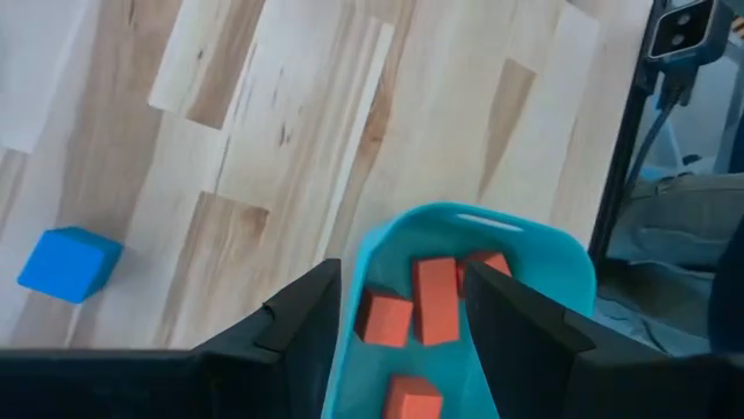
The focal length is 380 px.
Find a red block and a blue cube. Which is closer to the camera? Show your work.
Red block: pixel (435, 271), depth ~ 26.6 cm
Blue cube: pixel (73, 260), depth ~ 19.1 cm
Comparison: 19.1 < 26.6
Answer: blue cube
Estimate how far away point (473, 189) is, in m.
0.298
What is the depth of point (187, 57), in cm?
23.2
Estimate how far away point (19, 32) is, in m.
0.206
